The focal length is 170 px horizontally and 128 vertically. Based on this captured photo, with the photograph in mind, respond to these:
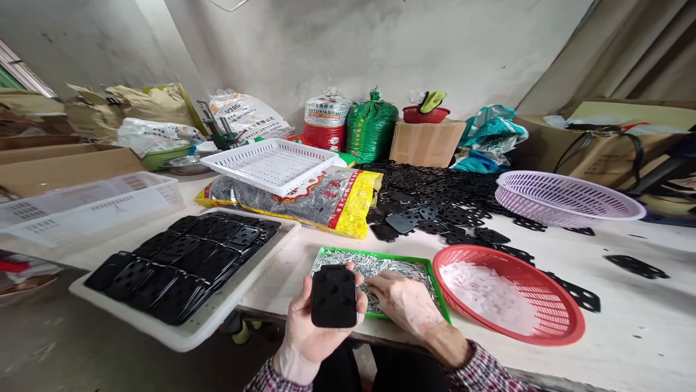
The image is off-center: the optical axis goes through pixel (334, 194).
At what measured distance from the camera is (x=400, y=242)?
0.47 metres

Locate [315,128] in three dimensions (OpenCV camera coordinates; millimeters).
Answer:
(-124, -562, 1102)

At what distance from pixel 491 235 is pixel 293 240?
55.9 cm

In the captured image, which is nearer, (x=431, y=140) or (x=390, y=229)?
(x=390, y=229)

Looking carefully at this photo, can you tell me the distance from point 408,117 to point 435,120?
131mm

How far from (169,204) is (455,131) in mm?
1313

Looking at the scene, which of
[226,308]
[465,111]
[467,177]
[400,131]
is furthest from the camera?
[465,111]

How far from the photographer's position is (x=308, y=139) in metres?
1.13

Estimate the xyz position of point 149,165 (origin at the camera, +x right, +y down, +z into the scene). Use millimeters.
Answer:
(-1139, -243, 1053)

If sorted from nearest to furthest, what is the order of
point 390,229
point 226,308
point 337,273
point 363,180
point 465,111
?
point 337,273 → point 226,308 → point 390,229 → point 363,180 → point 465,111

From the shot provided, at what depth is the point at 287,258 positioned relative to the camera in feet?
1.42

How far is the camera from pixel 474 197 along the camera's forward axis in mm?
661

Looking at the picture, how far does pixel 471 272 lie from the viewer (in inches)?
14.43

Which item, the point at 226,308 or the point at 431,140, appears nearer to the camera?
the point at 226,308

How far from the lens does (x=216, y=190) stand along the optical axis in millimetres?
588

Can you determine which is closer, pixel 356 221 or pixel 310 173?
pixel 356 221

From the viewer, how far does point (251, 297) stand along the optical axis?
0.35 m

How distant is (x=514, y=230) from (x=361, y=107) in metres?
1.04

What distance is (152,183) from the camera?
0.80m

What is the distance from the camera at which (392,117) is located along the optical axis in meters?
0.98

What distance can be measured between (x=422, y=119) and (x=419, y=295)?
0.91 meters

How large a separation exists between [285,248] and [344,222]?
0.18 meters

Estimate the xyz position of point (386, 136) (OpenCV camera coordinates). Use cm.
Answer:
(31.3, -46.3, 103.6)
